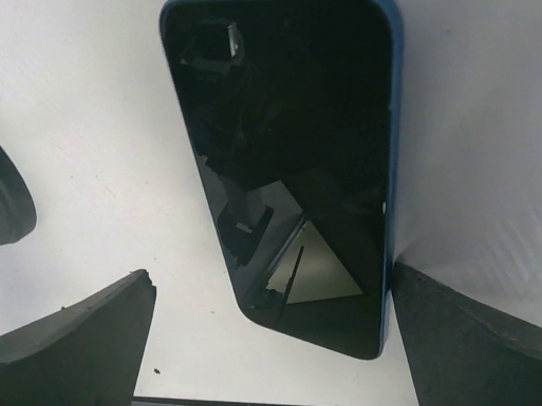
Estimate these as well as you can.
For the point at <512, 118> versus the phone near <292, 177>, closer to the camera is the point at <512, 118>.
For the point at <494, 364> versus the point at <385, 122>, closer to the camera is the point at <494, 364>.
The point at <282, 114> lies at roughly 5 inches from the camera.
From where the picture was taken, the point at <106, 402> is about 4 inches away.
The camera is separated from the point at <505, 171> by 4 inches.
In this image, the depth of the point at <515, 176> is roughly 4 inches.
